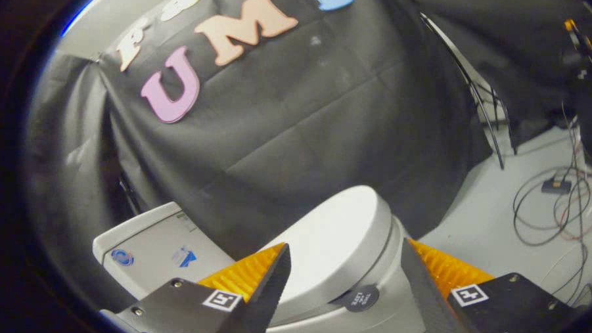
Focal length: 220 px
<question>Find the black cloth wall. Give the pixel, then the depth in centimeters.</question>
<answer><314, 110>, 74.0 centimetres</answer>
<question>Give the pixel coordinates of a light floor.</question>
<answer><478, 215></answer>
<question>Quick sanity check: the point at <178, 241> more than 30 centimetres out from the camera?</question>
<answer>Yes</answer>
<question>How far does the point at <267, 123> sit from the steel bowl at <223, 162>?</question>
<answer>This image doesn't seem to have a steel bowl in it.</answer>
